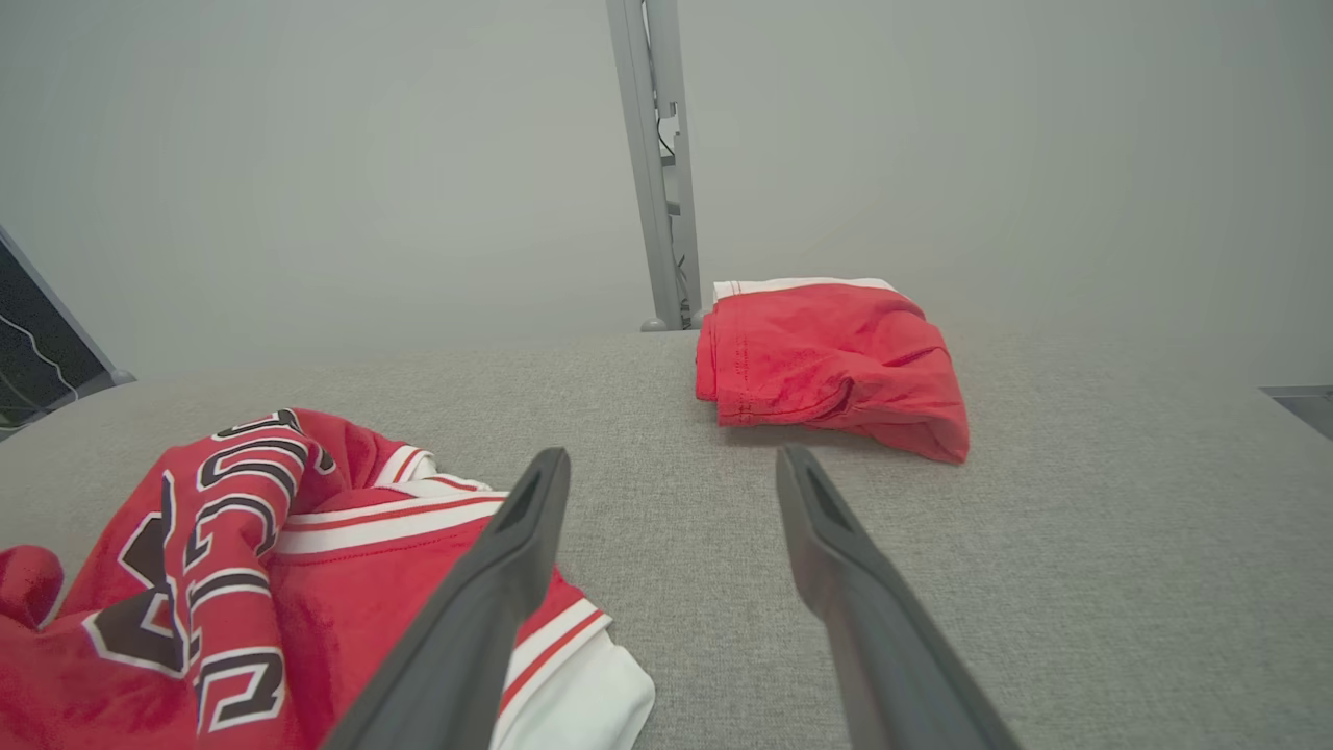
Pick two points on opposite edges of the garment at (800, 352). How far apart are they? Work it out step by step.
True span ≈ 14.0 cm
Opposite edges: (700, 336), (955, 377)
Span in pixels = √((955 - 700)² + (377 - 336)²) = 258 px
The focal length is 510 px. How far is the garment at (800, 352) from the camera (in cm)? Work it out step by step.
Depth = focal length · true span / span in pixels = 510 · 14.0 / 258 = 27.7 cm
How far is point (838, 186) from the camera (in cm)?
61.1
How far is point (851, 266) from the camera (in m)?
0.665
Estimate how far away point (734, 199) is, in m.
0.634
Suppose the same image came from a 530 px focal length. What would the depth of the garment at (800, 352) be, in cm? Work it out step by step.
Depth = focal length · true span / span in pixels = 530 · 14.0 / 258 = 28.8 cm
